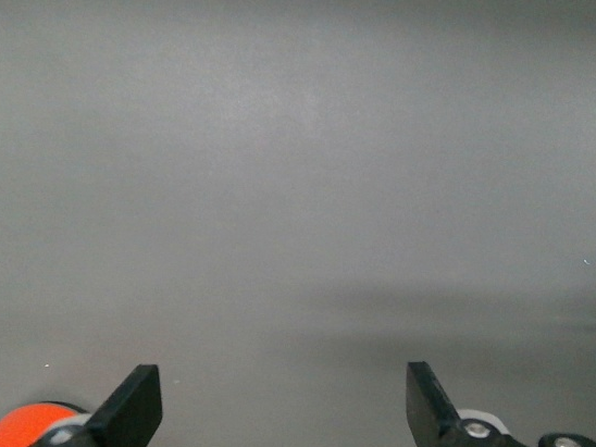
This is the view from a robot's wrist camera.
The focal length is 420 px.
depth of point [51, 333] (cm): 57.3
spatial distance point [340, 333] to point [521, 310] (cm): 22.6
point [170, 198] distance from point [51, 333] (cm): 25.1
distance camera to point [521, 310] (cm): 51.0
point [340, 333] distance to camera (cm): 53.4
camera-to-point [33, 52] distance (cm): 53.9
